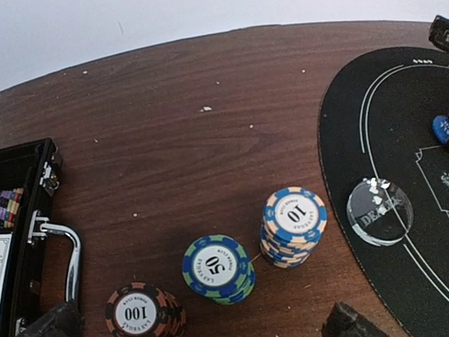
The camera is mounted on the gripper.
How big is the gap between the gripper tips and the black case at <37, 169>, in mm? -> Measured at the fingertips, my distance to the black case at <37, 169> is 231 millimetres.
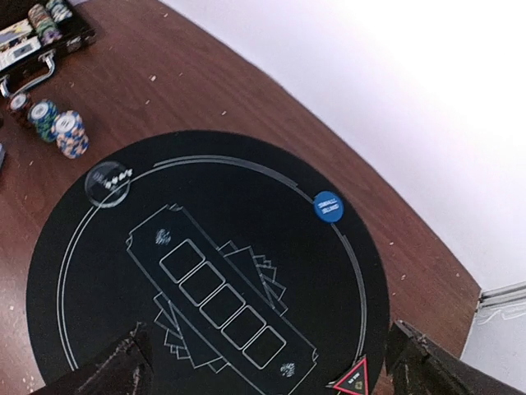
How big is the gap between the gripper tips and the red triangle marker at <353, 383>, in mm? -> Measured at the fingertips, my distance to the red triangle marker at <353, 383> is 298 millimetres.
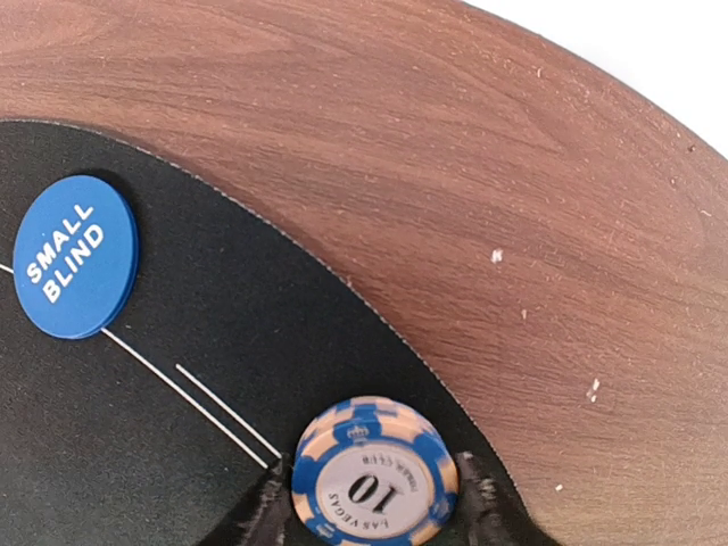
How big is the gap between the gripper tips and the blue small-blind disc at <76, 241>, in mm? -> Measured at the fingertips, my distance to the blue small-blind disc at <76, 241> is 107 millimetres.
